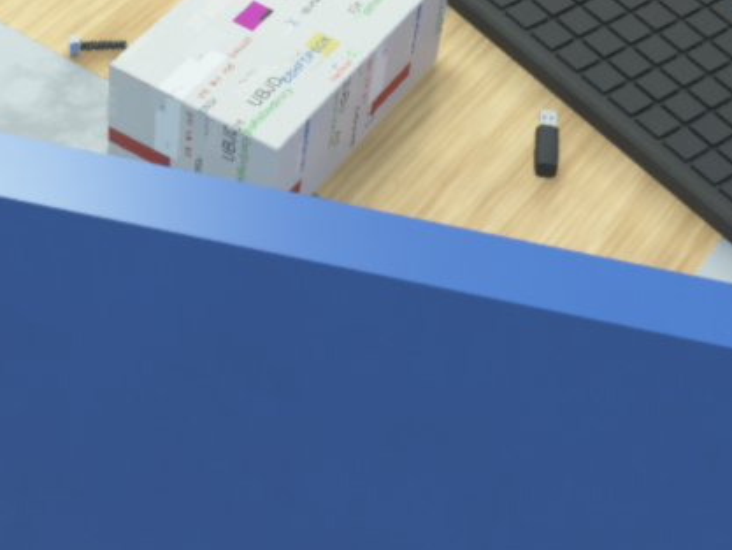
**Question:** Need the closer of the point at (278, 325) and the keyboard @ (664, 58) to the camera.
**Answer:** The point at (278, 325).

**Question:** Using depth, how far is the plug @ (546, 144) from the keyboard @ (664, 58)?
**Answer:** Approx. 90 mm.

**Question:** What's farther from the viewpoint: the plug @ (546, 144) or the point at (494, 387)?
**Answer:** The plug @ (546, 144).

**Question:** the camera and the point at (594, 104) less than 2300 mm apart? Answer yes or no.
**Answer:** Yes.

